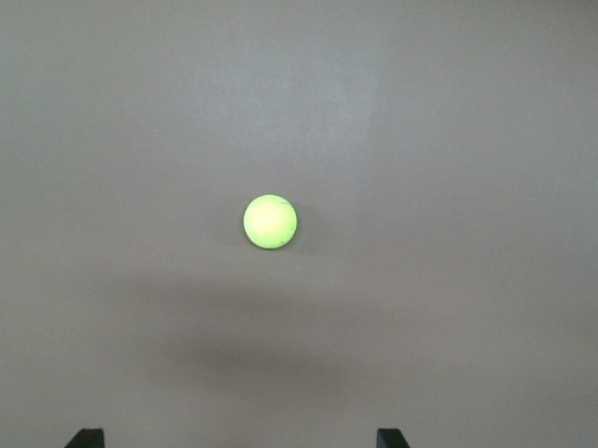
| the tennis ball observed depth | 0.550 m. |
| the tennis ball est. width | 0.064 m. |
